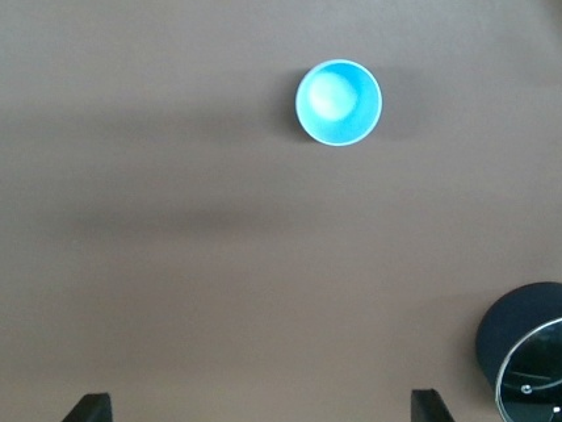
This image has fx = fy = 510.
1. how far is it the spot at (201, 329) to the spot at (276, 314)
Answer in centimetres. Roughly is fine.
9 centimetres
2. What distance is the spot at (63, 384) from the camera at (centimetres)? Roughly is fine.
66 centimetres
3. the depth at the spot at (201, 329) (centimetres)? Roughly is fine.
63 centimetres
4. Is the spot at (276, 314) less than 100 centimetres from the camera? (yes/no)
Yes
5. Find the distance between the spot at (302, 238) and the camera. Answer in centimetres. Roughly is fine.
59 centimetres
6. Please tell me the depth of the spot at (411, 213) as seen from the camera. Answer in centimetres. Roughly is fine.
57 centimetres
